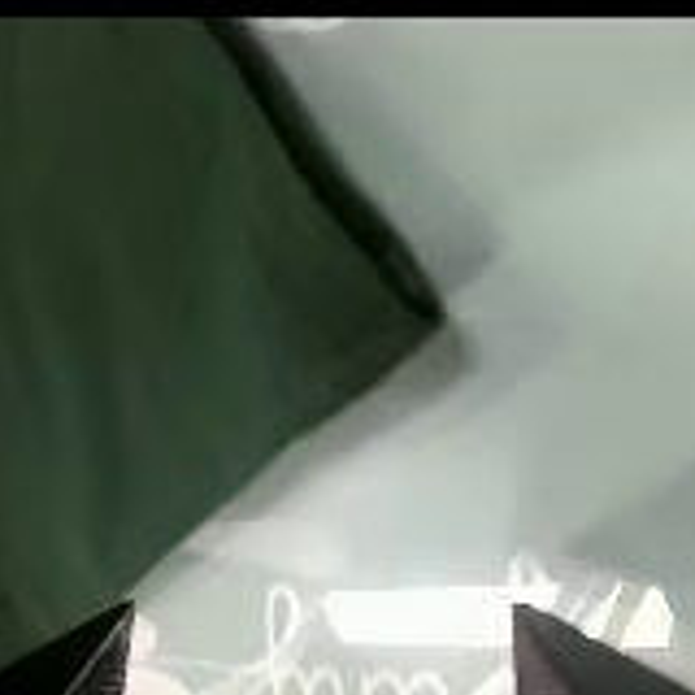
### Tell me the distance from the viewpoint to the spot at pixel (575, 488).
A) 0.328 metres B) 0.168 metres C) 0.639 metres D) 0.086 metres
B

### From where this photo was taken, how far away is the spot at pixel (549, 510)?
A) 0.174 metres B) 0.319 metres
A

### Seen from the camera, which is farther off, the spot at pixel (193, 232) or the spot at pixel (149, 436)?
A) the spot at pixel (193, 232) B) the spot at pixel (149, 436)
B

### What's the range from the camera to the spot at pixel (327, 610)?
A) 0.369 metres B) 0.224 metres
B

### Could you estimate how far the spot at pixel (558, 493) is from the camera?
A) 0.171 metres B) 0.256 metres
A

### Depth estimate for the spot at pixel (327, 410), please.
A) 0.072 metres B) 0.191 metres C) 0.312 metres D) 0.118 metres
B

